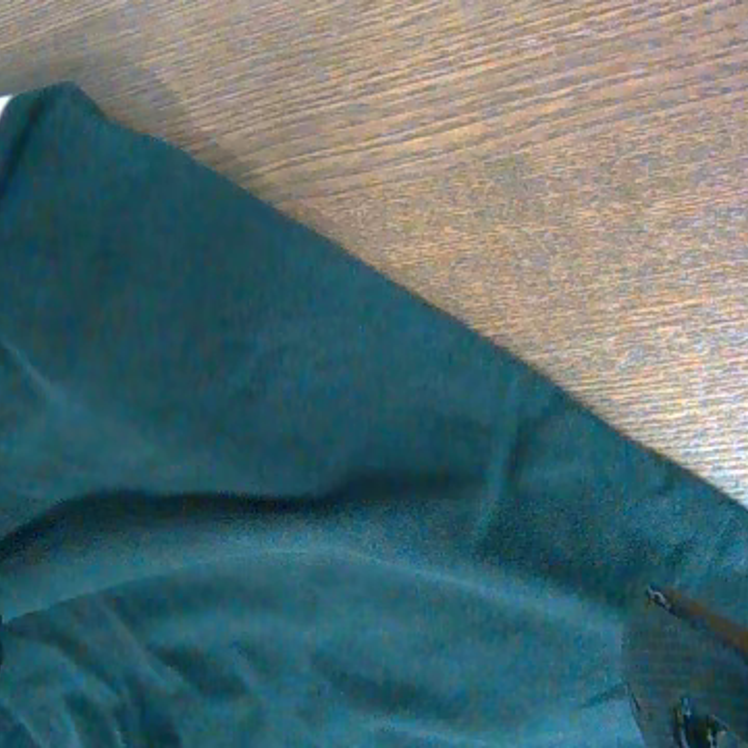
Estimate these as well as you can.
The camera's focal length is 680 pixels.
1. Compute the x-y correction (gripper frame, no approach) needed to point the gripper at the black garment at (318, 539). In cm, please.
right 0.3, then down 9.5
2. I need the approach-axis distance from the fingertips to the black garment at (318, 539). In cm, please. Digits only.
13.8
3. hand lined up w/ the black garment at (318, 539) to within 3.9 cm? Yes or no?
no
